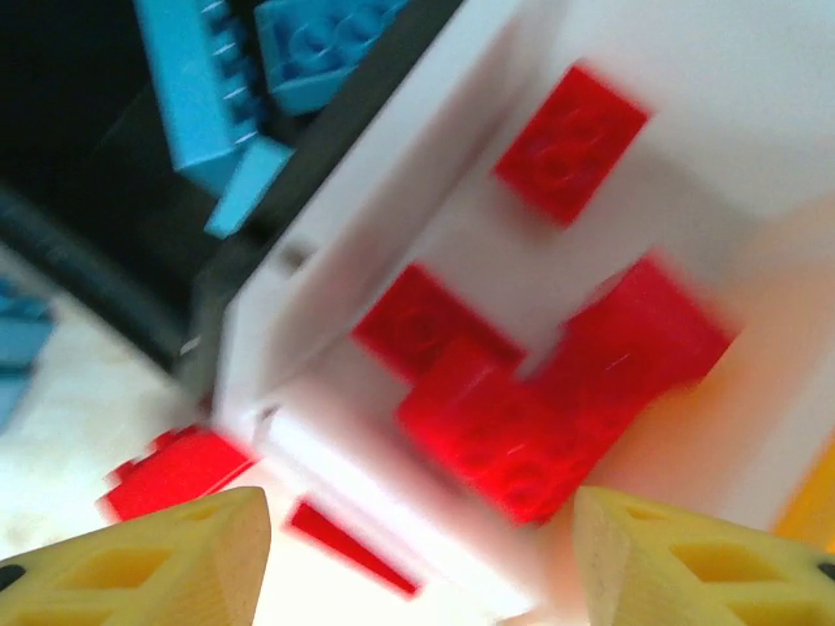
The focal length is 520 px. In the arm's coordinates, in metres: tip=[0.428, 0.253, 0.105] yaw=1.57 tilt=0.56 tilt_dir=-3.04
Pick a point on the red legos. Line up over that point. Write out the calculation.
Red legos: pixel (523, 417)
Where the gripper would land: (431, 462)
Offset right in the image ≈ 0.026 m
Offset up in the image ≈ 0.012 m
Image right, in the arm's axes = (cos(yaw), sin(yaw)) = (cos(1.57), sin(1.57)) = (0.001, 1.000)
Image up, in the arm's axes = (-sin(yaw), cos(yaw)) = (-1.000, 0.001)
Move = offset right × image right + offset up × image up = 0.026 × (0.001, 1.000) + 0.012 × (-1.000, 0.001) = (-0.012, 0.026) m
Target = tip + move = (0.428, 0.253) + (-0.012, 0.026) = (0.416, 0.279) m
Distance to move = √((-0.012)² + 0.026²) = 0.029 m
Lined up to begin with (within 0.02 m)? 0.029 ≥ 0.02, so no
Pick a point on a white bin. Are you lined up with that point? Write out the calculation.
White bin: pixel (379, 196)
Where the gripper would land: (431, 462)
Offset right in the image ≈ -0.010 m
Offset up in the image ≈ 0.065 m
Image right, in the arm's axes = (cos(yaw), sin(yaw)) = (cos(1.57), sin(1.57)) = (0.001, 1.000)
Image up, in the arm's axes = (-sin(yaw), cos(yaw)) = (-1.000, 0.001)
Move = offset right × image right + offset up × image up = -0.010 × (0.001, 1.000) + 0.065 × (-1.000, 0.001) = (-0.065, -0.010) m
Target = tip + move = (0.428, 0.253) + (-0.065, -0.010) = (0.363, 0.243) m
Distance to move = √((-0.065)² + (-0.010)²) = 0.066 m
Lined up (within 0.02 m)? 0.066 ≥ 0.02, so no
